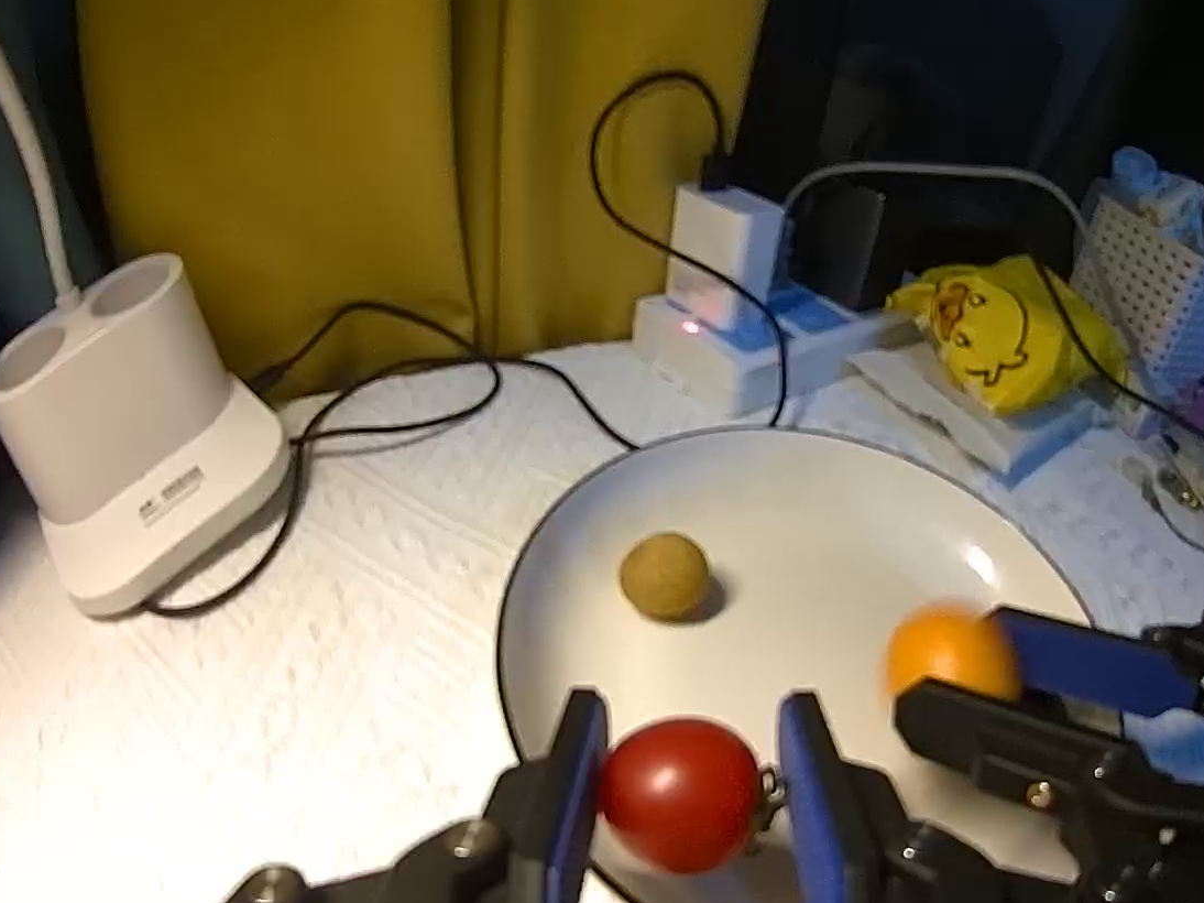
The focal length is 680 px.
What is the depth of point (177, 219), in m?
0.17
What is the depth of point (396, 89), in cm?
17.6
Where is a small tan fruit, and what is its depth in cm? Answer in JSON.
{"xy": [665, 576], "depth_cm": 18.3}
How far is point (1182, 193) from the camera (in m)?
0.29
